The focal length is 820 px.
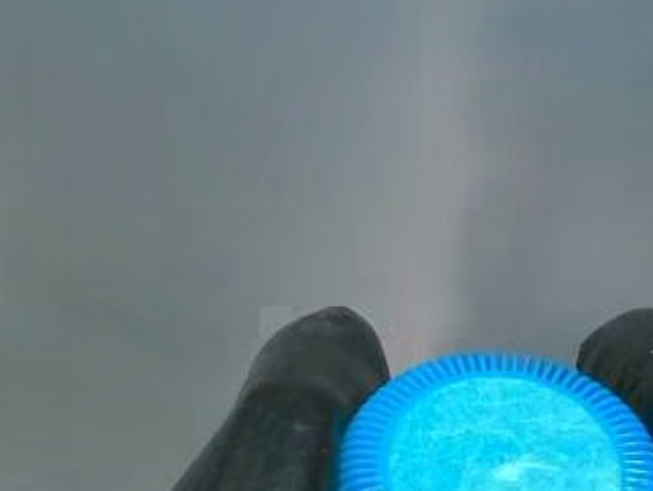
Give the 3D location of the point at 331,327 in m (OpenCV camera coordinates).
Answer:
(0.001, 0.009, 0.088)

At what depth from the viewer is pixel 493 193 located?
181mm

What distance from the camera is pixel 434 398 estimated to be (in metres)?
0.072

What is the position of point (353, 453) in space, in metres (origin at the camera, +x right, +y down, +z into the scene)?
(0.002, 0.018, 0.069)

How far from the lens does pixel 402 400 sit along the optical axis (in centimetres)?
7.3

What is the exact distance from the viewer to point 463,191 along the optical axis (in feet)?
0.602

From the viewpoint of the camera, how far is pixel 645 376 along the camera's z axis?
7.7cm

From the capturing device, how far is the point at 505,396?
0.237 feet

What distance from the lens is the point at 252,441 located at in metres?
0.069

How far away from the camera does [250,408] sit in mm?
74

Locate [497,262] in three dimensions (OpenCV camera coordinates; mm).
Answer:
(40, 4, 186)

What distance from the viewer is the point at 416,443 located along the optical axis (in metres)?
0.068
